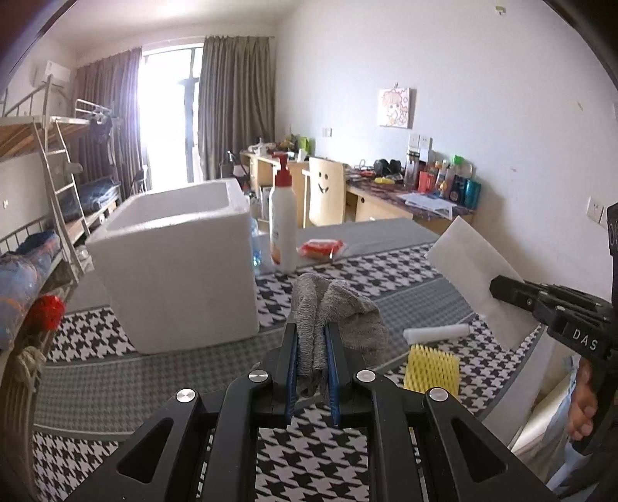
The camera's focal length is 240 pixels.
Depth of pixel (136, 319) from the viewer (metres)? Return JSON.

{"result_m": 0.205}

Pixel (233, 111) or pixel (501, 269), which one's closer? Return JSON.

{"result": "pixel (501, 269)"}

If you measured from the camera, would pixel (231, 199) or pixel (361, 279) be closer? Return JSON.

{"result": "pixel (231, 199)"}

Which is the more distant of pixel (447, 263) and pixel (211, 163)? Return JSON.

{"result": "pixel (211, 163)"}

